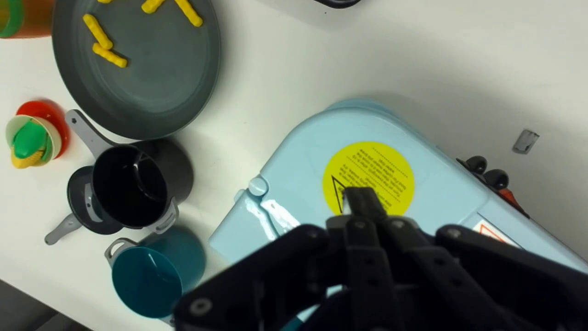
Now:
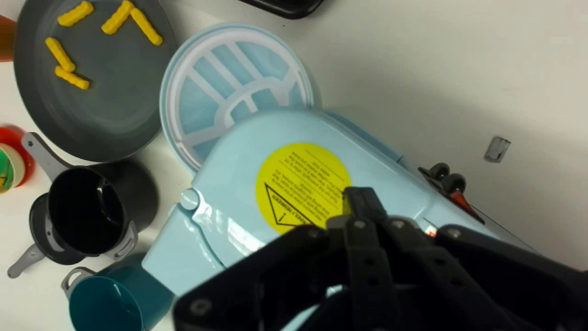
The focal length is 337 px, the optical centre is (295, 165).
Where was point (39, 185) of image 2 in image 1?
[76, 158]
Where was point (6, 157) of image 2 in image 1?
[45, 131]
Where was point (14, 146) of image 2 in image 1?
[51, 120]
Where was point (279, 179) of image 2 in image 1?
[346, 173]
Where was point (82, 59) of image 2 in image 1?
[120, 37]
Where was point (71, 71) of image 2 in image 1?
[109, 49]
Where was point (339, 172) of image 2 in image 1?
[403, 169]
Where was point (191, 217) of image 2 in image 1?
[259, 203]
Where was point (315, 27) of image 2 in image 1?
[357, 16]
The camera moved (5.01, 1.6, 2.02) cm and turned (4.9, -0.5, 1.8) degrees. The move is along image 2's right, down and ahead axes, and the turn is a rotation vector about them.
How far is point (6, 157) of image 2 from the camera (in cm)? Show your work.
Same point in image 1: (45, 131)
Lens distortion: small
Corrected for the turn = (45, 131) rotated by (-4.9, 0.5, -1.8) degrees = (50, 168)
Disparity in x = 50 − 6 = 44 px
Pixels from centre = 50 − 295 = -245 px
Depth = (focal length × move right − pixels from centre × move ahead) ÷ disparity = (337 × 5.01 − (-245) × 2.02) ÷ 44 = (1688.37 − (-494.9)) ÷ 44 = 2183.27 ÷ 44 = 49.6 cm
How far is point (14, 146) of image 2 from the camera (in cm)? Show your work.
Same point in image 1: (51, 120)
Lens distortion: small
Corrected for the turn = (51, 120) rotated by (-4.9, 0.5, -1.8) degrees = (56, 157)
Disparity in x = 56 − 14 = 42 px
Pixels from centre = 56 − 295 = -239 px
Depth = (focal length × move right − pixels from centre × move ahead) ÷ disparity = (337 × 5.01 − (-239) × 2.02) ÷ 42 = (1688.37 − (-482.78)) ÷ 42 = 2171.15 ÷ 42 = 51.7 cm
